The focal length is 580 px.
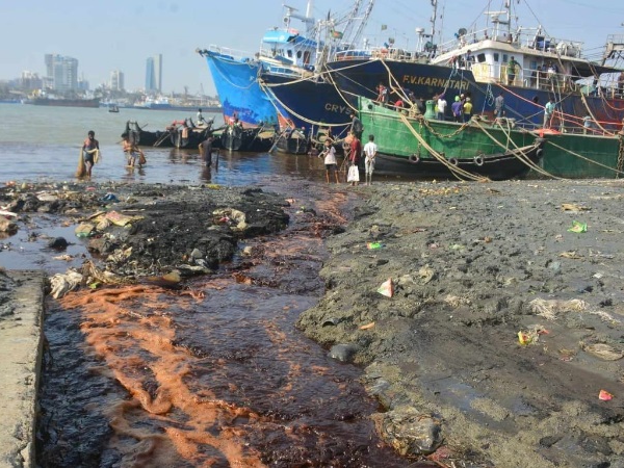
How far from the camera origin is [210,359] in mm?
4961

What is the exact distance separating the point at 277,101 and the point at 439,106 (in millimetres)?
10734

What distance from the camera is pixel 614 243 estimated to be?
7591 mm

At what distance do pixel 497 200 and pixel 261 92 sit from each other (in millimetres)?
23330

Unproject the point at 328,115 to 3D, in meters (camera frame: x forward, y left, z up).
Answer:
(29.68, -0.81, 6.05)

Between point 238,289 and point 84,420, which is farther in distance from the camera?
point 238,289

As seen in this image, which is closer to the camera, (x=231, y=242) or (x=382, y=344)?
(x=382, y=344)

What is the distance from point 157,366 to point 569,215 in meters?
7.55

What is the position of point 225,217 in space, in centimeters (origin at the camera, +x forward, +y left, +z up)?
(1006, 152, 28)

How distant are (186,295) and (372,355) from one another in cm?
264

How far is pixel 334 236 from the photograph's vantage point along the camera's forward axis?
9788 mm

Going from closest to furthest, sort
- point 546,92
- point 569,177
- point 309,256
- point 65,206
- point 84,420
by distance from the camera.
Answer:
point 84,420
point 309,256
point 65,206
point 569,177
point 546,92

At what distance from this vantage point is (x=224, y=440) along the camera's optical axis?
12.3 ft

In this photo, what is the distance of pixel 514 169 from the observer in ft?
64.2

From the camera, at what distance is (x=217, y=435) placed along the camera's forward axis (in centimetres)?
382

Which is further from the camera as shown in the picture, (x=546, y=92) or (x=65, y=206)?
(x=546, y=92)

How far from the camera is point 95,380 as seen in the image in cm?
446

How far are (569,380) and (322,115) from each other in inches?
1042

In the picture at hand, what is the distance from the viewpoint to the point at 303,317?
19.0 ft

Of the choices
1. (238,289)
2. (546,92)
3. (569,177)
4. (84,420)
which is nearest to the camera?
(84,420)

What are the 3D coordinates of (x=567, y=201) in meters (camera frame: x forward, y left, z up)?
(11.61, -5.03, 0.65)

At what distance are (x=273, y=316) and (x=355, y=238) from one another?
3.39m

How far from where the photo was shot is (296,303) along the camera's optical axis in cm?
653
